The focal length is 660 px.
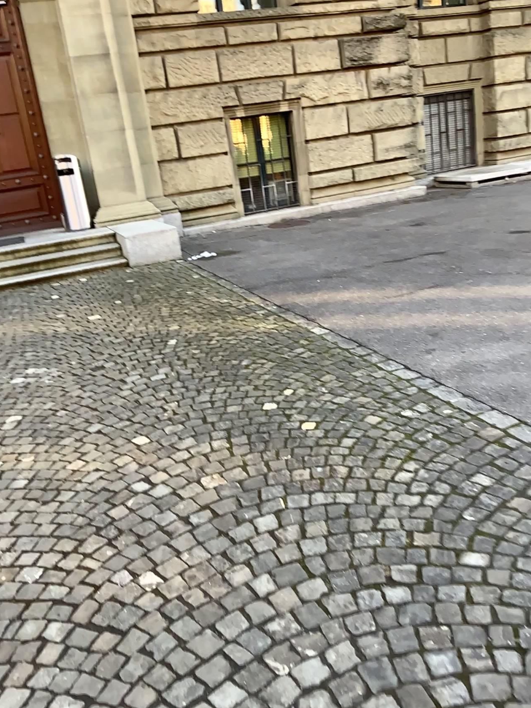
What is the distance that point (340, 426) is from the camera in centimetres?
329

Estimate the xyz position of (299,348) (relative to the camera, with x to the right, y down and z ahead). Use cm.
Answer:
(23, -4, 445)

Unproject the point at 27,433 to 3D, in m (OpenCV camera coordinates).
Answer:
(-1.33, 0.44, 3.74)

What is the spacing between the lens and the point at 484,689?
1766 mm

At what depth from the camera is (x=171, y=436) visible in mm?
3433

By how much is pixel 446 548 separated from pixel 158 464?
1.43 meters

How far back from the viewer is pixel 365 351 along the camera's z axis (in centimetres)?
424

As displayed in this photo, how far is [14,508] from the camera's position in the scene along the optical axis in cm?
297

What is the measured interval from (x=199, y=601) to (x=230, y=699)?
423 millimetres

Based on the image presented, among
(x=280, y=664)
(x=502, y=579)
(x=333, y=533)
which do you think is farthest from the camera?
(x=333, y=533)

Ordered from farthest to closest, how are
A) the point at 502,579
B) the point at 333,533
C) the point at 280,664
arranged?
the point at 333,533
the point at 502,579
the point at 280,664

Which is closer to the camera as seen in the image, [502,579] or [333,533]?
[502,579]

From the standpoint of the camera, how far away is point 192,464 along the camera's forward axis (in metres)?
3.13

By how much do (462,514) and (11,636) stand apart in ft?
5.31

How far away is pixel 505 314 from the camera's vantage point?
15.1 ft

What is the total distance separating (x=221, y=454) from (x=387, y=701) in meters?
1.56

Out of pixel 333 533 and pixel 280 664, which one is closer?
pixel 280 664

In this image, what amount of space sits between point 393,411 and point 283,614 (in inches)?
58.8

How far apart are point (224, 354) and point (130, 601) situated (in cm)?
238

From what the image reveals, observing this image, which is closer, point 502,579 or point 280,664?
point 280,664

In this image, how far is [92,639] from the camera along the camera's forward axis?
2.13 meters

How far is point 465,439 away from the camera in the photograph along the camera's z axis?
9.95ft

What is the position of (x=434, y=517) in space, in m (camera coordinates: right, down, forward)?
(0.63, 0.61, 2.49)
